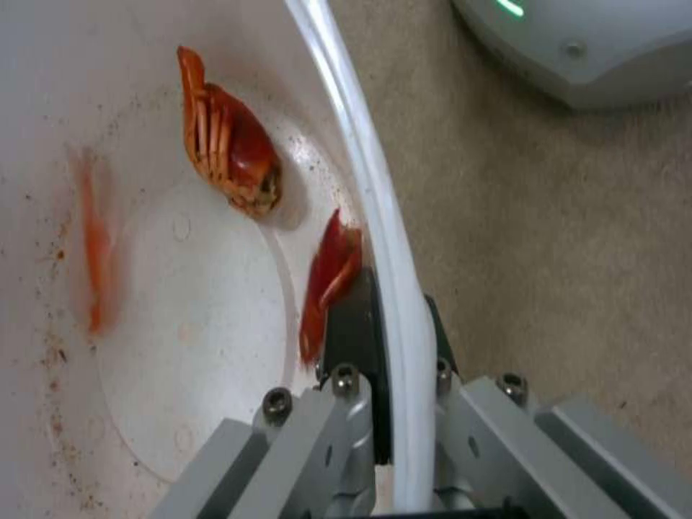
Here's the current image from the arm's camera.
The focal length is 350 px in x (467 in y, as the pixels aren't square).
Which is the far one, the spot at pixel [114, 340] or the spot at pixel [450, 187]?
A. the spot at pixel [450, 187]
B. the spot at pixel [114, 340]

A

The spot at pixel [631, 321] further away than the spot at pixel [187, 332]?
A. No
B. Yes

B

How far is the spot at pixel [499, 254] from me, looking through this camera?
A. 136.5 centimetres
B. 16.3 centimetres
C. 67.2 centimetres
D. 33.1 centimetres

C

